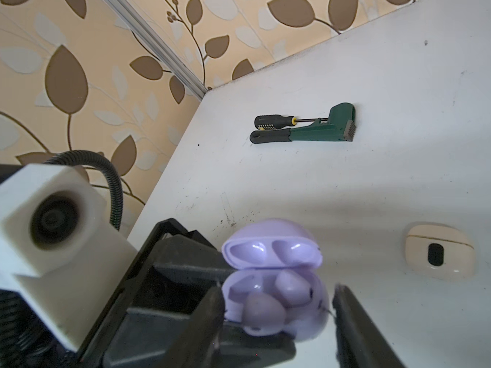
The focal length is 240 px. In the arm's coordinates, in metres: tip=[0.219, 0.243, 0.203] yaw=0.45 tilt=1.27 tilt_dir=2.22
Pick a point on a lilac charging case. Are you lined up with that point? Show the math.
Lilac charging case: pixel (301, 322)
Spot straight below the gripper: (298, 312)
Error right in the image ≈ 0.000 m
Error up in the image ≈ -0.004 m
Image right, in the arm's axes = (cos(yaw), sin(yaw)) = (cos(0.45), sin(0.45)) = (0.900, 0.435)
Image up, in the arm's axes = (-sin(yaw), cos(yaw)) = (-0.435, 0.900)
Move = error right × image right + error up × image up = 0.000 × (0.900, 0.435) + (-0.004) × (-0.435, 0.900) = (0.002, -0.004) m
New position = tip + move = (0.219, 0.243) + (0.002, -0.004) = (0.221, 0.239) m
Length of the move = √(0.002² + (-0.004)²) = 0.004 m
Lined up (within 0.02 m)? 0.004 < 0.02, so yes
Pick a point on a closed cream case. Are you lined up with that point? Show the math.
Closed cream case: pixel (439, 252)
Spot straight below the gripper: (298, 312)
Error right in the image ≈ 0.064 m
Error up in the image ≈ 0.069 m
Image right, in the arm's axes = (cos(yaw), sin(yaw)) = (cos(0.45), sin(0.45)) = (0.900, 0.435)
Image up, in the arm's axes = (-sin(yaw), cos(yaw)) = (-0.435, 0.900)
Move = error right × image right + error up × image up = 0.064 × (0.900, 0.435) + 0.069 × (-0.435, 0.900) = (0.028, 0.090) m
New position = tip + move = (0.219, 0.243) + (0.028, 0.090) = (0.247, 0.333) m
Length of the move = √(0.028² + 0.090²) = 0.094 m
Lined up (within 0.02 m)? 0.094 ≥ 0.02, so no
